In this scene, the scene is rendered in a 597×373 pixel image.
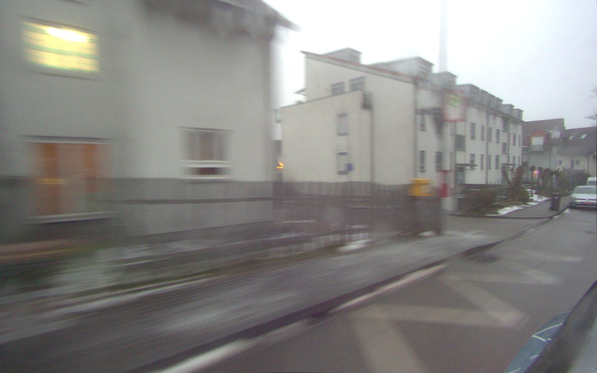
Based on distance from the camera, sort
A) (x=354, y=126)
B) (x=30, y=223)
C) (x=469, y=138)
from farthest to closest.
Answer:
1. (x=469, y=138)
2. (x=354, y=126)
3. (x=30, y=223)

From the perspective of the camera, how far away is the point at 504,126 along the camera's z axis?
34.6 metres

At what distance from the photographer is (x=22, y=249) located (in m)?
5.72

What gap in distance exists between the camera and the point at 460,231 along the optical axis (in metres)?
9.62

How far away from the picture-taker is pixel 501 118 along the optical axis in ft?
111

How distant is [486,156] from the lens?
30.6 metres

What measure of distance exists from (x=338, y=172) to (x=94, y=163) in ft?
55.7

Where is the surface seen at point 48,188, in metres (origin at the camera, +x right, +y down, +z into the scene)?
(-6.81, 0.14, 8.54)

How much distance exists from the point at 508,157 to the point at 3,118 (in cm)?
4317

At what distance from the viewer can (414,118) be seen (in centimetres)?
2017

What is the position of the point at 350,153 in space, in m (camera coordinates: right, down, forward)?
(4.02, -2.04, 22.21)

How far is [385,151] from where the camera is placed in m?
21.9

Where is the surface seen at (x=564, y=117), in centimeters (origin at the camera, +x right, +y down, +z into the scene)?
(4812, -1131, 5493)

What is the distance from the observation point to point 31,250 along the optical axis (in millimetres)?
5934

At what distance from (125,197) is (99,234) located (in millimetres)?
4033

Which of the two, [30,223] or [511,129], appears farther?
[511,129]

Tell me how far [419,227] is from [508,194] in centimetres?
1713

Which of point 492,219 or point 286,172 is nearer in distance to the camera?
point 492,219

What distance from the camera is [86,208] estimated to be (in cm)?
847

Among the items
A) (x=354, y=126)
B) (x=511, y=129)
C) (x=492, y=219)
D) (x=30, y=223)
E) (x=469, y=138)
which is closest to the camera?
(x=30, y=223)

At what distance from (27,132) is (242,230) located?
5950 millimetres

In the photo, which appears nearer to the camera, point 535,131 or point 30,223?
point 30,223

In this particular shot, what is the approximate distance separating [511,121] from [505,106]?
1924 millimetres
